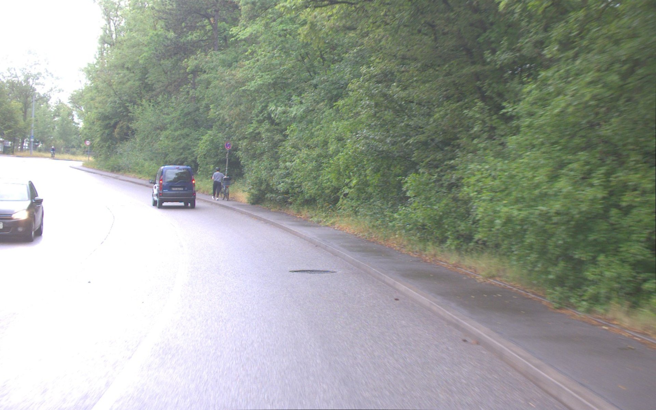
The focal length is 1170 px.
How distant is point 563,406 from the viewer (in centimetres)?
827

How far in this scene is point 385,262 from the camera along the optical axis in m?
21.2

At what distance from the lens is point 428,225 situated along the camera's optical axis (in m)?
23.7

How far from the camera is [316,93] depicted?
39.9 metres

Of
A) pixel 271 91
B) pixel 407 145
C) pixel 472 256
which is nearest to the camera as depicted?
pixel 472 256

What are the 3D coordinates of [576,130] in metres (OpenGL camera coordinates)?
(3.14, 0.88, -14.67)

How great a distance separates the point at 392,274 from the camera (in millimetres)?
18825

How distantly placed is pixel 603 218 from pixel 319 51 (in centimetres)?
3142

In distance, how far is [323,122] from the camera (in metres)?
38.9

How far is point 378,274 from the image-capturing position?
19837 mm

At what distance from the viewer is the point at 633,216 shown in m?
14.9

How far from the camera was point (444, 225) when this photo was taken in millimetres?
22417

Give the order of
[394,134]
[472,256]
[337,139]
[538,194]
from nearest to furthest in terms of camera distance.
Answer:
[538,194], [472,256], [394,134], [337,139]

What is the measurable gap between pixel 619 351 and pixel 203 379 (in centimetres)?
374

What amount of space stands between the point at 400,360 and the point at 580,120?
4465mm

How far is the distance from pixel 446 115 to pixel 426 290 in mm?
11864

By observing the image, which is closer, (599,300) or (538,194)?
(599,300)

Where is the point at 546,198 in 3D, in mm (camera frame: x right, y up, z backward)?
(2574, 28, -13632)

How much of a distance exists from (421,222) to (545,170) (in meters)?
9.46

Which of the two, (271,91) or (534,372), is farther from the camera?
(271,91)

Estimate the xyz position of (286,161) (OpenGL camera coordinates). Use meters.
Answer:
(-1.52, 1.52, -45.06)

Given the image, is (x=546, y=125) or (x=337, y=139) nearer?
(x=546, y=125)

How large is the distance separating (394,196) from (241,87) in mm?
23063
